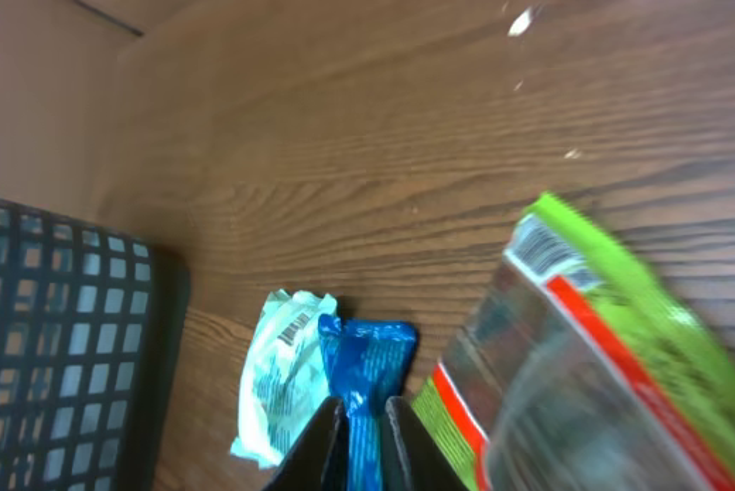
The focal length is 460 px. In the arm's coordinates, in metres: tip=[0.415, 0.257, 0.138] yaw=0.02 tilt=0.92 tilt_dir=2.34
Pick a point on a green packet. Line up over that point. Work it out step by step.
Green packet: pixel (590, 408)
Where the gripper would land: (537, 390)
Gap right in the picture ≈ 0.017 m
Gap up in the picture ≈ -0.004 m
Picture right, in the arm's axes = (cos(yaw), sin(yaw)) = (cos(0.02), sin(0.02)) = (1.000, 0.020)
Picture up, in the arm's axes = (-sin(yaw), cos(yaw)) = (-0.020, 1.000)
Move = gap right · picture right + gap up · picture up = 0.017 · (1.000, 0.020) + (-0.004) · (-0.020, 1.000) = (0.017, -0.004) m
Goal = tip + move = (0.415, 0.257) + (0.017, -0.004) = (0.432, 0.253) m
Distance to move = √(0.017² + (-0.004)²) = 0.017 m
Lined up before moving (within 0.02 m)? 0.017 < 0.02, so yes
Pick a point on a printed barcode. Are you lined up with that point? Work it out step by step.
Printed barcode: pixel (540, 249)
Where the gripper would land: (537, 390)
Gap right in the picture ≈ -0.004 m
Gap up in the picture ≈ 0.056 m
Picture right, in the arm's axes = (cos(yaw), sin(yaw)) = (cos(0.02), sin(0.02)) = (1.000, 0.020)
Picture up, in the arm's axes = (-sin(yaw), cos(yaw)) = (-0.020, 1.000)
Move = gap right · picture right + gap up · picture up = -0.004 · (1.000, 0.020) + 0.056 · (-0.020, 1.000) = (-0.005, 0.056) m
Goal = tip + move = (0.415, 0.257) + (-0.005, 0.056) = (0.410, 0.313) m
Distance to move = √((-0.005)² + 0.056²) = 0.056 m
Lined up (within 0.02 m)? 0.056 ≥ 0.02, so no
